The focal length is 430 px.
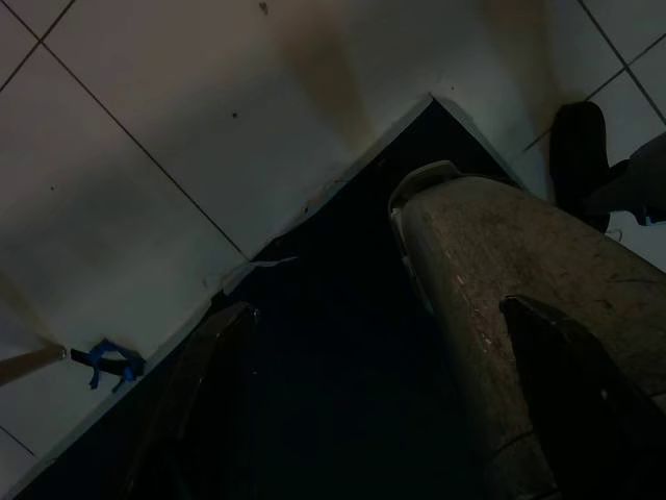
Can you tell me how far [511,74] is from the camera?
536mm

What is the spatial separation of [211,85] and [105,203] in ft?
0.693

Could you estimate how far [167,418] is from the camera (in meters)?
0.070

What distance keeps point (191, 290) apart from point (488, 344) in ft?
1.724

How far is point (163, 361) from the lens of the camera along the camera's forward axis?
608 millimetres

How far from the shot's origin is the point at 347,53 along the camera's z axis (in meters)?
0.516

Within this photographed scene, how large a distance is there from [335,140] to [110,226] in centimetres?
32.2

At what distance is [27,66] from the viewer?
1.711 ft

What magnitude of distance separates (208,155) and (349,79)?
20.2cm

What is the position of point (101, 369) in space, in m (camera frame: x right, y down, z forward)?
(-0.340, 0.173, 0.609)

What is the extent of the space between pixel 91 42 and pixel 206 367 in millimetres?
582

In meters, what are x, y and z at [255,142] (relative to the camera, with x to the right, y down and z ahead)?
(-0.103, -0.136, 0.540)

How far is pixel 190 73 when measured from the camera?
0.521m

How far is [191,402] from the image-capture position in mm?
72

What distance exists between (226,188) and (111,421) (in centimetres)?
39.7

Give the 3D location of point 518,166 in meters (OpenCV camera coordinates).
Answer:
(0.245, -0.112, 0.569)

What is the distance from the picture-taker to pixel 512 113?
1.801ft

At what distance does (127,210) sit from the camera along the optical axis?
0.563m
